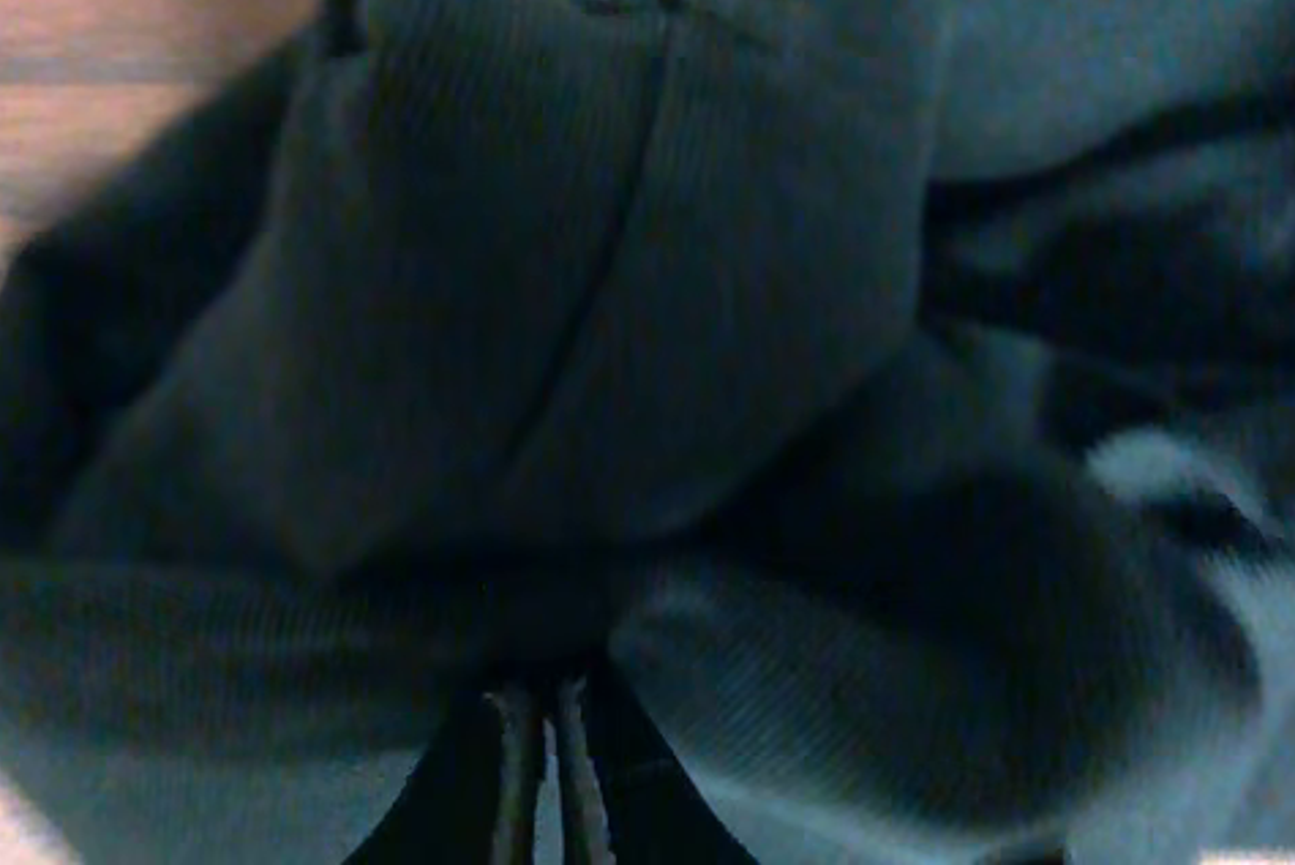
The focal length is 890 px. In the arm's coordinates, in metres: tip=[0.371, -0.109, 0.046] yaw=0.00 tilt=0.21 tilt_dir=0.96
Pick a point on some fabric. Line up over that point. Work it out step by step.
Fabric: at (685, 328)
Going straight down, the gripper lands at: (504, 487)
Gap right in the picture ~ 0.021 m
Gap up in the picture ~ 0.033 m
Picture right, in the arm's axes = (cos(yaw), sin(yaw)) = (cos(0.00), sin(0.00)) = (1.000, 0.000)
Picture up, in the arm's axes = (-sin(yaw), cos(yaw)) = (0.000, 1.000)
Move = gap right * picture right + gap up * picture up = 0.021 * (1.000, 0.000) + 0.033 * (0.000, 1.000) = (0.021, 0.033) m
New position = tip + move = (0.371, -0.109) + (0.021, 0.033) = (0.392, -0.076) m
Distance to move = sqrt(0.021**2 + 0.033**2) = 0.039 m
Already lined up (within 0.02 m)? 0.039 >= 0.02, so no
